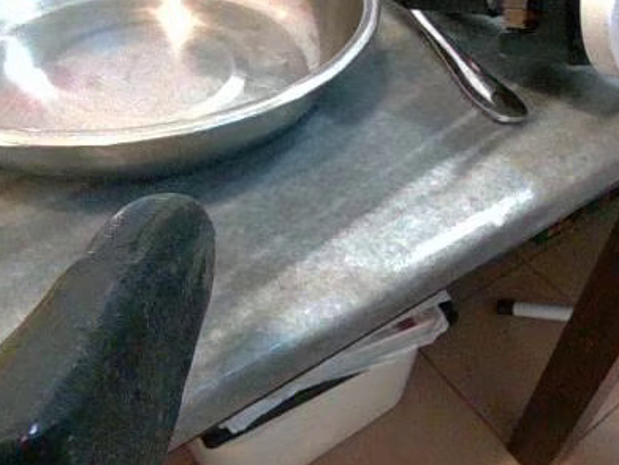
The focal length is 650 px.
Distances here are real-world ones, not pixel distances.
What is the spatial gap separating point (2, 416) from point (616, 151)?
19.8 centimetres

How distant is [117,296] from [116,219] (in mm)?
21

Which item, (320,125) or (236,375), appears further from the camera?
(320,125)

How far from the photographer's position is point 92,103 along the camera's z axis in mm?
221

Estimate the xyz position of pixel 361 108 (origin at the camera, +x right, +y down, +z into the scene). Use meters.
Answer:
(0.018, -0.043, 0.221)

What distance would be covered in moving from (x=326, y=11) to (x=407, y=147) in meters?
0.065

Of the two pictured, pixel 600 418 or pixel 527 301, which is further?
pixel 527 301

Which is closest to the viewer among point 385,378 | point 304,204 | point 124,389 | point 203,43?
point 124,389

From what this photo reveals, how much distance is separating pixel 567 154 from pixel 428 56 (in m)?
0.069

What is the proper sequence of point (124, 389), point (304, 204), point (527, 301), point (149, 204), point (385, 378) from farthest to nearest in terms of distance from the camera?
1. point (527, 301)
2. point (385, 378)
3. point (304, 204)
4. point (149, 204)
5. point (124, 389)

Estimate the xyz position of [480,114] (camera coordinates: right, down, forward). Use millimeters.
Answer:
(59, -41, 217)

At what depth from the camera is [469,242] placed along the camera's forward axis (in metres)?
0.183

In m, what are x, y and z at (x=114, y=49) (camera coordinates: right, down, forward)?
(-0.070, -0.067, 0.239)

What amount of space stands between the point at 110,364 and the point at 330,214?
0.125 metres

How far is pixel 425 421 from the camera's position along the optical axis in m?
0.900

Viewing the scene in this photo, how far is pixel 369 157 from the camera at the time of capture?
204mm

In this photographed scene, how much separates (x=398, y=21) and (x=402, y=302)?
134 millimetres

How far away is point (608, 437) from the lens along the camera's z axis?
0.878m

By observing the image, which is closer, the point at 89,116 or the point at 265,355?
the point at 265,355

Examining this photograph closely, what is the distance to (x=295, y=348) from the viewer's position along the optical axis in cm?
16.1

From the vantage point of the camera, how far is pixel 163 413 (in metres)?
0.083

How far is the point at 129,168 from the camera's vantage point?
178 millimetres

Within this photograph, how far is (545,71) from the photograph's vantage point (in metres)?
0.234
